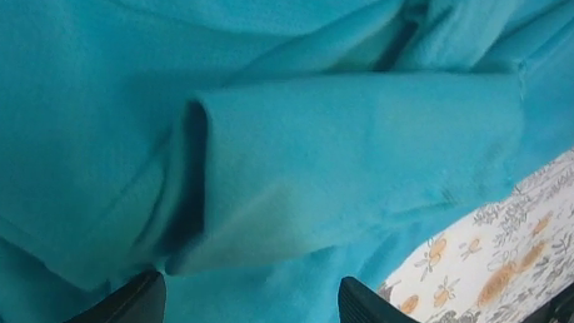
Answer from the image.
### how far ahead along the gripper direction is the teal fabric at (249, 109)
Roughly 9 millimetres ahead of the tips.

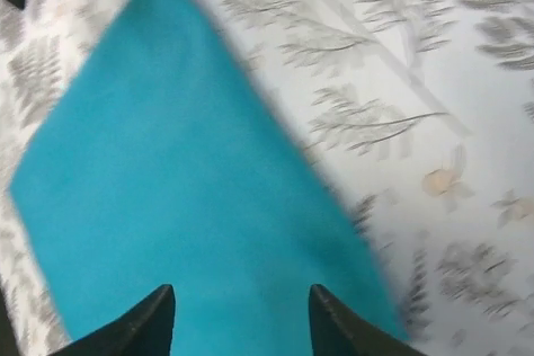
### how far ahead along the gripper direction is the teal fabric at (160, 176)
Roughly 112 millimetres ahead of the tips.

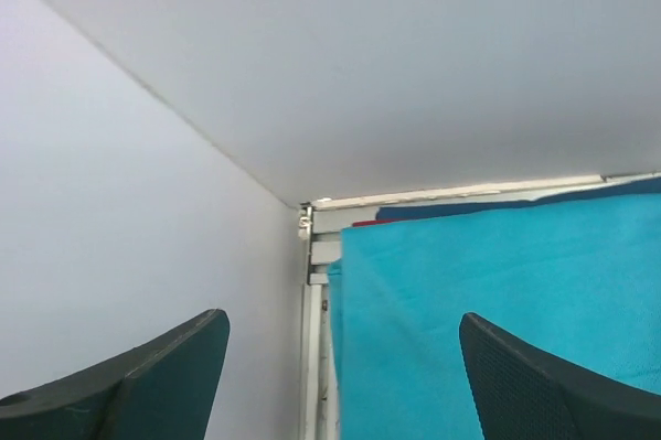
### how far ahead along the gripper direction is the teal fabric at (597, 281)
Roughly 82 millimetres ahead of the tips.

